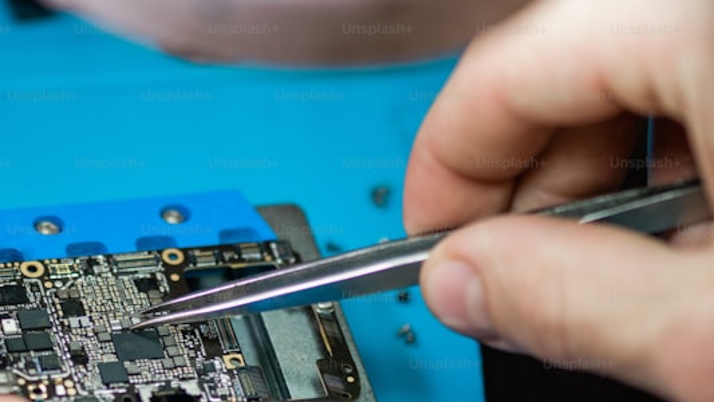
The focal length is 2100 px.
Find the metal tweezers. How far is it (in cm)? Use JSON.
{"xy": [411, 256], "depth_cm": 30.5}
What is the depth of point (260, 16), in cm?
20.8
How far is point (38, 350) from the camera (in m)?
0.316
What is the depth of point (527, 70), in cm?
31.4
